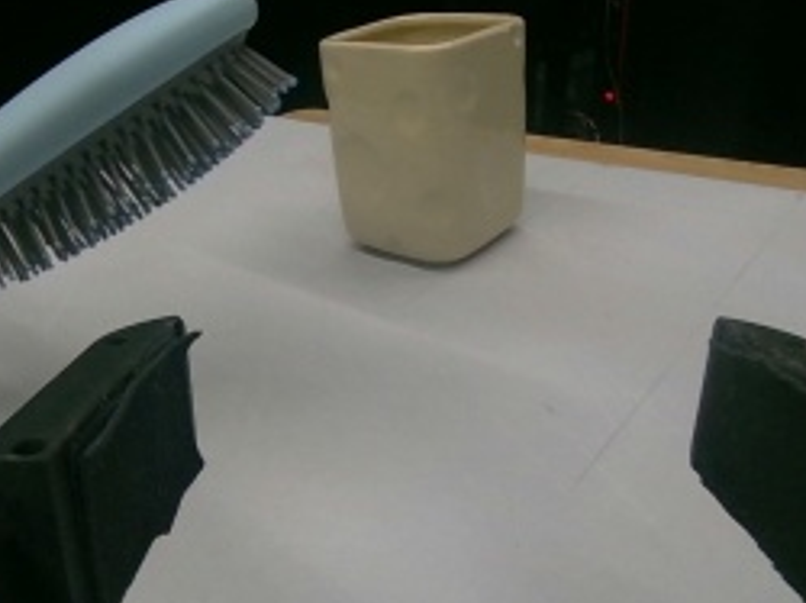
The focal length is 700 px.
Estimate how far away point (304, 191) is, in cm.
47.2
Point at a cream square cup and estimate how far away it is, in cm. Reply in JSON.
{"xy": [420, 69], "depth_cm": 30.1}
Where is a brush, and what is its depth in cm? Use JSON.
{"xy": [111, 133], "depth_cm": 19.7}
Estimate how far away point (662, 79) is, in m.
1.722
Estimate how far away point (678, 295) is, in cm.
31.2
